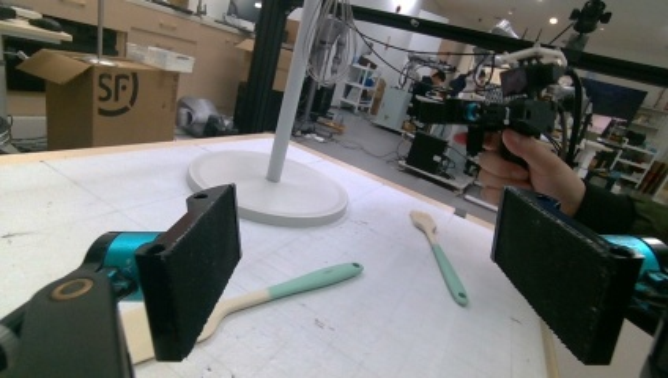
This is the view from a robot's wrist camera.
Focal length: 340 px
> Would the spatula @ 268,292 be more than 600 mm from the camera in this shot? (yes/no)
no
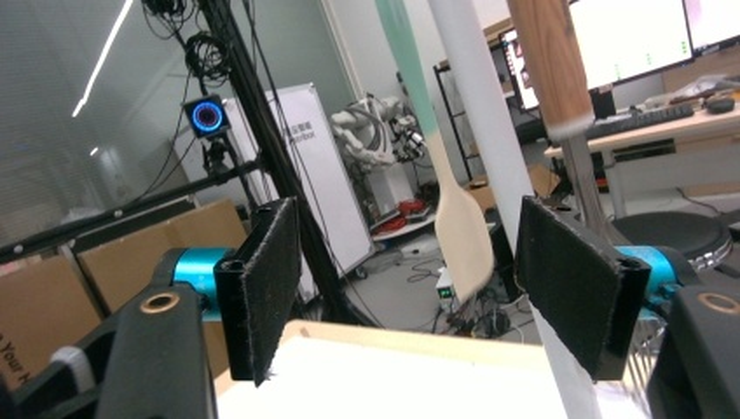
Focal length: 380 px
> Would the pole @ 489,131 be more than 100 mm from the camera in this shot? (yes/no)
yes
